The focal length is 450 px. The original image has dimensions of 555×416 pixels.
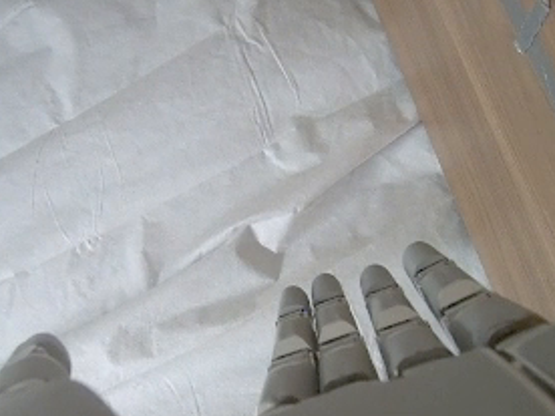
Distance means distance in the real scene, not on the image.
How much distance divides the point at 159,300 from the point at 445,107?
40.2 centimetres

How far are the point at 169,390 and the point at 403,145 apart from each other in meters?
0.431

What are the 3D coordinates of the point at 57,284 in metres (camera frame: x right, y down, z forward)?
(-0.341, 0.108, 0.645)

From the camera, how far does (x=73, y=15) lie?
2.499 ft

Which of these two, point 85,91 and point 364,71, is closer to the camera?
point 364,71

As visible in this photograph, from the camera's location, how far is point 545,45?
314 mm

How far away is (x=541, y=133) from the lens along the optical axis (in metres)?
0.346

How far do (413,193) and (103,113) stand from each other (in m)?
0.473

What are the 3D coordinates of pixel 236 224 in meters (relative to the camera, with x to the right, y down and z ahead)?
(-0.059, 0.023, 0.610)

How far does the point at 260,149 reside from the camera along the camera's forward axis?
657 mm

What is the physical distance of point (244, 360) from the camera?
57.3 cm

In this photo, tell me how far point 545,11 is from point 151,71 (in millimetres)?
541

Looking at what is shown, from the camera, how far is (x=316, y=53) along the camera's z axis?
0.667 meters

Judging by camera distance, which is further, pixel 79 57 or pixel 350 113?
pixel 79 57

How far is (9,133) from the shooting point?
73.2 centimetres

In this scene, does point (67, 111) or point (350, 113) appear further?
point (67, 111)

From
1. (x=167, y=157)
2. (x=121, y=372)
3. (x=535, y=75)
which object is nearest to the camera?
(x=535, y=75)

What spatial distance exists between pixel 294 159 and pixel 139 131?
0.239m

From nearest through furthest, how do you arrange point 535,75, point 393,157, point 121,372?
point 535,75 < point 121,372 < point 393,157

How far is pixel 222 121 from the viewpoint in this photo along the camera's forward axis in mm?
663

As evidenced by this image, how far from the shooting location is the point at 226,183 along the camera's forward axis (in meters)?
0.653

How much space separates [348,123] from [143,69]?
32.7cm

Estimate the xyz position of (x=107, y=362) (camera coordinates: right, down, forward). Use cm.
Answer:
(-23.0, 19.2, 55.8)
